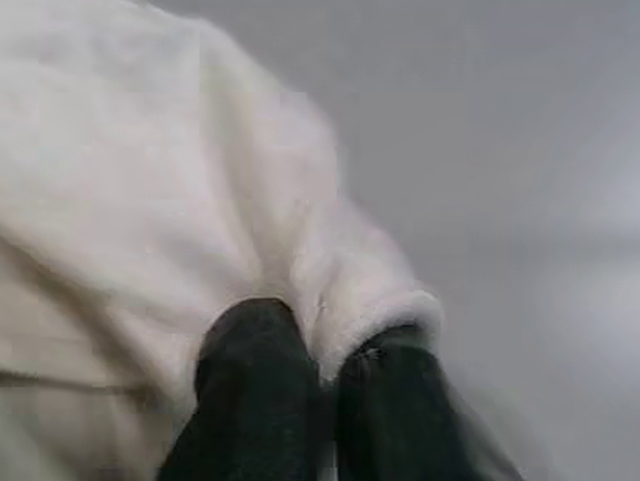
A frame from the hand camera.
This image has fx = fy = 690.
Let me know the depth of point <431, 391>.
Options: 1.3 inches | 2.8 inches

2.8 inches

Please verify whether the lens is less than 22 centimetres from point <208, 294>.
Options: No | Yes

Yes

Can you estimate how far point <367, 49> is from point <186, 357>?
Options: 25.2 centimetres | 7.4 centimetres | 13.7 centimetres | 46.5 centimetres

25.2 centimetres

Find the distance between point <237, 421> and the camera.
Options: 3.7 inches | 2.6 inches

2.6 inches

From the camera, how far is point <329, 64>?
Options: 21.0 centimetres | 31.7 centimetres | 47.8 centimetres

31.7 centimetres

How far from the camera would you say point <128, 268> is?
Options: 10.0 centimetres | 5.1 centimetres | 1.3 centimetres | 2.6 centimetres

10.0 centimetres

